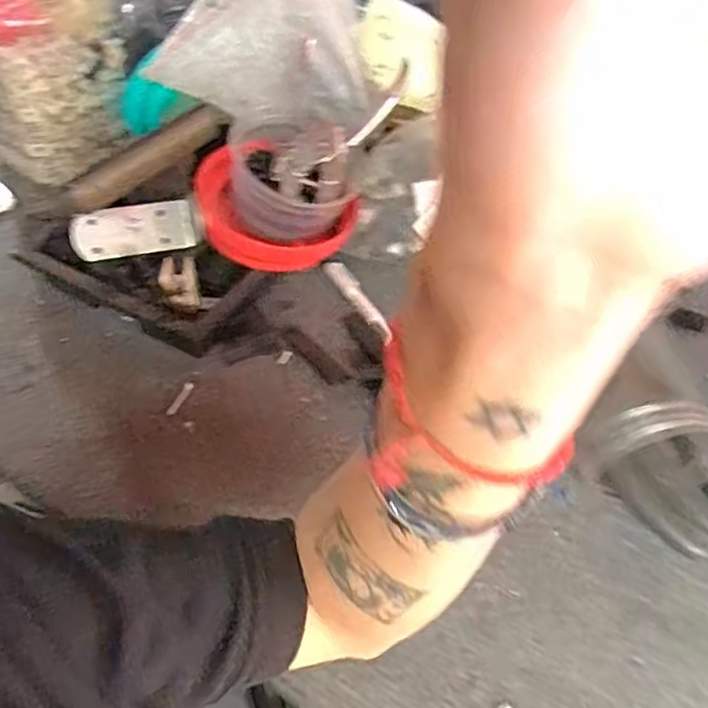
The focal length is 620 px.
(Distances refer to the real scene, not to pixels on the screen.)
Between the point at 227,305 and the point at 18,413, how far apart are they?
0.179 meters

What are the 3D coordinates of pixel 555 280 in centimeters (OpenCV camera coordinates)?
(3.3, -1.2, 10.4)

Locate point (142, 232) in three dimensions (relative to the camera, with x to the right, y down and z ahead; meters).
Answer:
(-0.192, -0.110, 0.546)

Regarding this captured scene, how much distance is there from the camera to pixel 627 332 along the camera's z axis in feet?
0.417

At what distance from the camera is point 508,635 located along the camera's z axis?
0.383 metres

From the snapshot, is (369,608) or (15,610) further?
(369,608)

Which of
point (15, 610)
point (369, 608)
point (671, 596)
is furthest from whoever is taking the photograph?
point (671, 596)

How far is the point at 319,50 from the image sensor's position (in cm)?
51.9

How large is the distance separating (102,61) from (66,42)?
1.44 inches

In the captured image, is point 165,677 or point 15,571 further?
point 165,677

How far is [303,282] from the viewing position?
1.904 ft

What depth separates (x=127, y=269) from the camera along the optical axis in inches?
20.98

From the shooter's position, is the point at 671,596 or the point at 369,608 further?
the point at 671,596

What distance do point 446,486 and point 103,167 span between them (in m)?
0.422

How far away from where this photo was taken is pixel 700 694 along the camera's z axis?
371 millimetres

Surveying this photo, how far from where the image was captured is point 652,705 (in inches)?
14.39

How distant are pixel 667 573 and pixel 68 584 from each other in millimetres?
357

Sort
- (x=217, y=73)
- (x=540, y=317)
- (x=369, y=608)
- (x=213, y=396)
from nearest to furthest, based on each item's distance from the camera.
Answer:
(x=540, y=317) → (x=369, y=608) → (x=213, y=396) → (x=217, y=73)

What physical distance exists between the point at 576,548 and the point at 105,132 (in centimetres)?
59.5

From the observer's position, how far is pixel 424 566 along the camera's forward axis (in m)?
0.216

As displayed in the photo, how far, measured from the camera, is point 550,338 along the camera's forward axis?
4.62 inches

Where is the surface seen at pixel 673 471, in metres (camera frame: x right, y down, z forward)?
(0.213, 0.076, 0.441)

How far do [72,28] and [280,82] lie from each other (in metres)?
0.233
